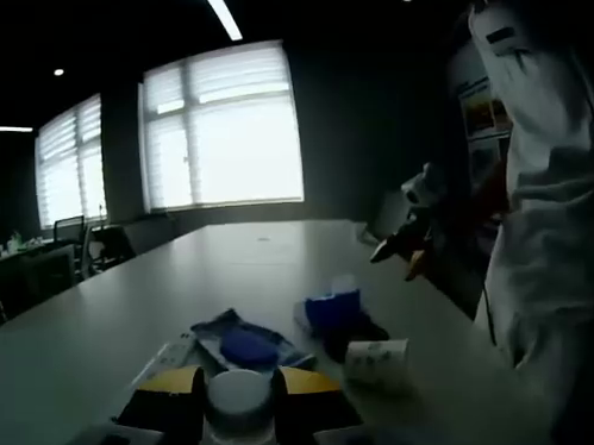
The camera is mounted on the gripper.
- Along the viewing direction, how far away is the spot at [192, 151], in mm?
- About 2445 mm from the camera.
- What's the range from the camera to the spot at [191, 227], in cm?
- 255.8 cm.
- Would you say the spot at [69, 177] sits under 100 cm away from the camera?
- no
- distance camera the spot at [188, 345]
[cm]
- Depth: 38.3 cm.
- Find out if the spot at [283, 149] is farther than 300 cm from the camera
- no
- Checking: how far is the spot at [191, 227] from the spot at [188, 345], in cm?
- 237.8 cm or so.
